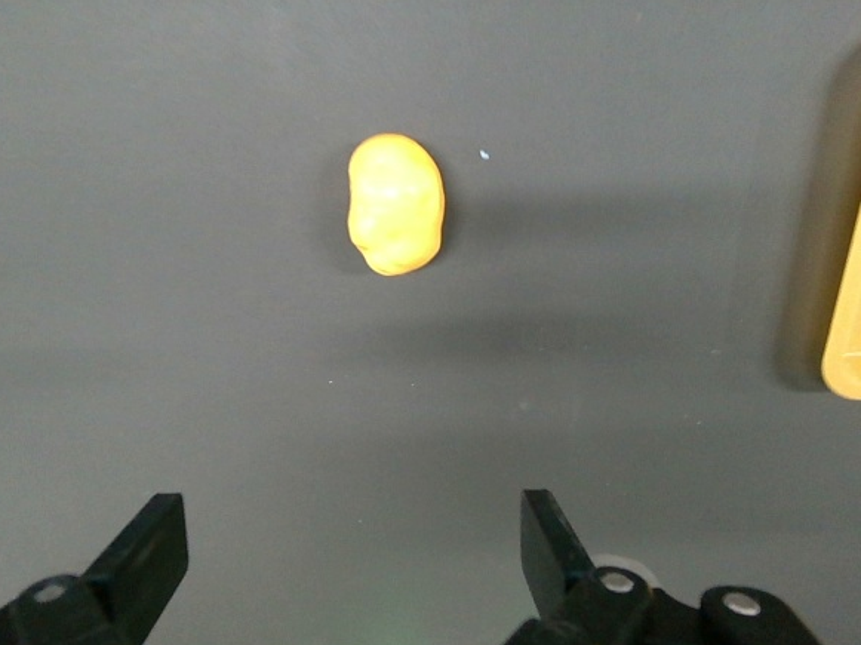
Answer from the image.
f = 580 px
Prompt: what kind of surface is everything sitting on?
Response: a plain grey flat surface

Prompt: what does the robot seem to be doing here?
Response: reaching to pick something up

Prompt: From the wrist camera view, is the potato located at x=396, y=203 on the gripper's left side? Reply YES or NO.
Response: NO

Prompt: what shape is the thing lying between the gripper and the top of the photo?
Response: it's a lumpy, rounded oval.

